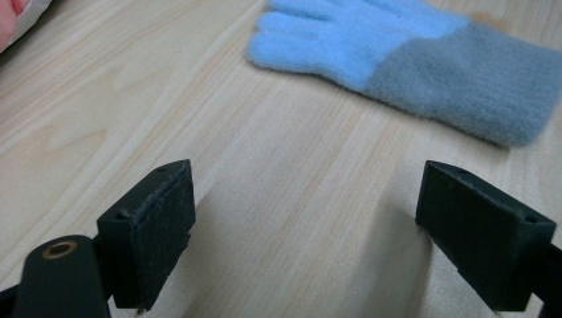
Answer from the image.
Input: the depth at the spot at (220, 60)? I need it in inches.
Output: 5.5 in
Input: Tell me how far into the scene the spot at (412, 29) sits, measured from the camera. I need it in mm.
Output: 133 mm
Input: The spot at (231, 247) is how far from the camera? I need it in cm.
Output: 9.8 cm
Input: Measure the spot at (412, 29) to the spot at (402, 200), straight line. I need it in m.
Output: 0.082 m
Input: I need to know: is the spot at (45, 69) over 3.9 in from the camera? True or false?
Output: True
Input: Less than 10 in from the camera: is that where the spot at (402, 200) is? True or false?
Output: True
